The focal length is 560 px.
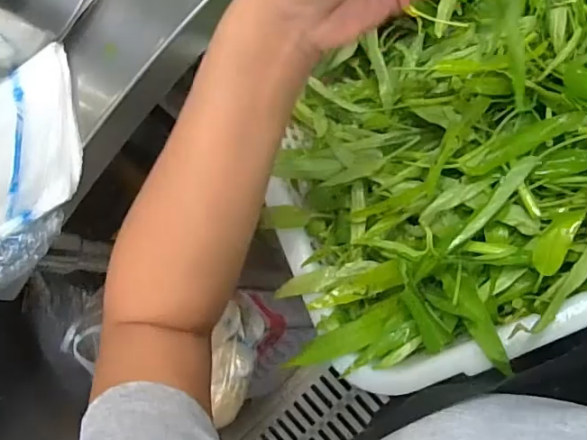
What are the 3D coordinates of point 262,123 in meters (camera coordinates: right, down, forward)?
(-0.016, -0.048, 0.278)

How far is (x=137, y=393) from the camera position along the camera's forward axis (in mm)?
271

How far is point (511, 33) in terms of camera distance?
0.696ft

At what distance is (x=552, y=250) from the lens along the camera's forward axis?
0.306 meters

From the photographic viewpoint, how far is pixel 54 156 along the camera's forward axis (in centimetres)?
40.7

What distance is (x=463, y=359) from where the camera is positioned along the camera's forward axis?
0.342m

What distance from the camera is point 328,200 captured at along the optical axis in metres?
0.417

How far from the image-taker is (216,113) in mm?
269

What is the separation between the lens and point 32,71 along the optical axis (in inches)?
17.31

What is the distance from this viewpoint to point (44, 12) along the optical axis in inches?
17.26
